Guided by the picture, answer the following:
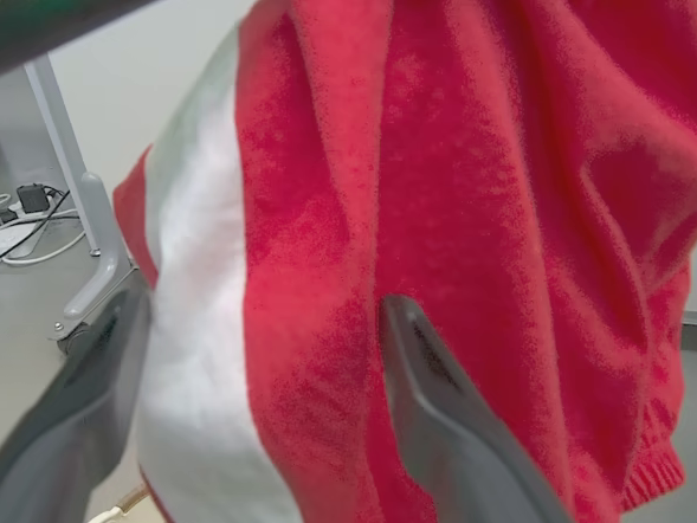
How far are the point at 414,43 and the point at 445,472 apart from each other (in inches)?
2.79

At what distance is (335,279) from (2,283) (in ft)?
4.00

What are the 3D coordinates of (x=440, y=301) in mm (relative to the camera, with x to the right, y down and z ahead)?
(18, 8, 115)

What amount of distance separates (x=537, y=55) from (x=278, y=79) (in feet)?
0.16

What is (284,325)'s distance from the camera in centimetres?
9.9

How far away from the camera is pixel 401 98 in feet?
0.34

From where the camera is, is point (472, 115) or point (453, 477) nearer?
point (453, 477)

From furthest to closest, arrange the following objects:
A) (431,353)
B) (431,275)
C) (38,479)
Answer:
(431,275), (431,353), (38,479)

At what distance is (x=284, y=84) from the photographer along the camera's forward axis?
98 millimetres

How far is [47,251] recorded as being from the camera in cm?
118.8

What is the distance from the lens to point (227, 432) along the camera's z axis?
0.331 ft

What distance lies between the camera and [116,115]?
823mm

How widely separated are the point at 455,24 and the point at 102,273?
946 millimetres

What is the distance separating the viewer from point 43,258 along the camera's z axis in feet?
3.80

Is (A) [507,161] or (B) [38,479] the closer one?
(B) [38,479]

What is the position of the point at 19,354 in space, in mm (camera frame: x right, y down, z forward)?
(-553, 156, 903)

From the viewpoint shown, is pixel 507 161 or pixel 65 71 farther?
pixel 65 71

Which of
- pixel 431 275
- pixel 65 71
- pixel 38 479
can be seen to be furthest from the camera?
pixel 65 71

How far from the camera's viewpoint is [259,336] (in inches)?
3.92

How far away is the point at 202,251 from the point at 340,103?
35 millimetres

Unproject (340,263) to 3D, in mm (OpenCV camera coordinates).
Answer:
(-2, 0, 99)

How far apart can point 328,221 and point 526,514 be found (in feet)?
0.18

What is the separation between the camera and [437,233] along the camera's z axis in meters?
0.11
